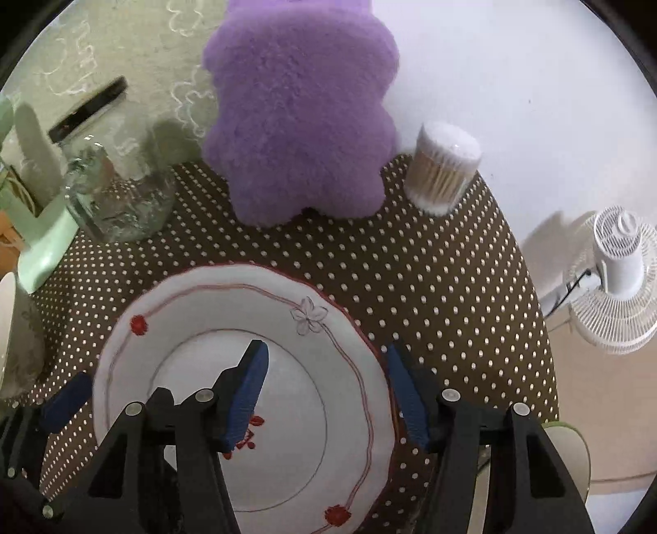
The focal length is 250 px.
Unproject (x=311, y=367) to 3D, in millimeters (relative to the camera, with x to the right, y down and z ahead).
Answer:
(-8, 45, 127)

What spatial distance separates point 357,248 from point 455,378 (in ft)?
0.38

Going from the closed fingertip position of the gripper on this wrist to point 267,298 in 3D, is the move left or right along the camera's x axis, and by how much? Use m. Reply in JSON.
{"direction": "left", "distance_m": 0.032}

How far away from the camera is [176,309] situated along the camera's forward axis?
12.9 cm

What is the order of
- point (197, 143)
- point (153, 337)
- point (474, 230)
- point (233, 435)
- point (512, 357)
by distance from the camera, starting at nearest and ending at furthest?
point (233, 435)
point (153, 337)
point (512, 357)
point (474, 230)
point (197, 143)

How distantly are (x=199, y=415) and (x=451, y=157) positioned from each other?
0.665ft

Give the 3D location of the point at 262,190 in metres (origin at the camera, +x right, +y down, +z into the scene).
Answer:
(-0.041, -0.058, 0.152)

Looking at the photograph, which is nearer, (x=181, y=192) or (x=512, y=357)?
(x=512, y=357)

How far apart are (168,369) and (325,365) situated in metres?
0.10

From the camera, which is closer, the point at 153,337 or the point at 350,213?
the point at 153,337

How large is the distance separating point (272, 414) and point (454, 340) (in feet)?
0.41

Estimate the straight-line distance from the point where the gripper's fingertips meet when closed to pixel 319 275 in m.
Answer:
0.06

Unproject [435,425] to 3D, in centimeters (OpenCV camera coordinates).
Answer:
(3.3, 4.4, 6.3)

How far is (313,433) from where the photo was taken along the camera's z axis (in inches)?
4.59

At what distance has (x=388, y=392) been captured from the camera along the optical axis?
107 millimetres

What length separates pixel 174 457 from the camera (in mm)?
106

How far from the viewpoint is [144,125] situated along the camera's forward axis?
183 mm

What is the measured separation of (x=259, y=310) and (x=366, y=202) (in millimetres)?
106

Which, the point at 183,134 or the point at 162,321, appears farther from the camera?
the point at 183,134

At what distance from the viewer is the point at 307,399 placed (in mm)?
125

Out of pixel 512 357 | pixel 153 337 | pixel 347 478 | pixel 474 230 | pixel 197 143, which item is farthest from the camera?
pixel 197 143

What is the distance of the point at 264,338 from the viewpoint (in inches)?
5.41

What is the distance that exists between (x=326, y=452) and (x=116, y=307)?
18.7cm

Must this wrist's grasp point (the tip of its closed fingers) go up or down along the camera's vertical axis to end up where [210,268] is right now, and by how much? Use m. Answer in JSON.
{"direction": "up", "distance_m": 0.044}

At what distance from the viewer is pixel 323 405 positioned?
122 millimetres

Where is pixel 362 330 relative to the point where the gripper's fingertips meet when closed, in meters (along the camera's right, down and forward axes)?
(0.021, -0.006, 0.025)

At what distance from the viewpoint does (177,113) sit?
0.19m
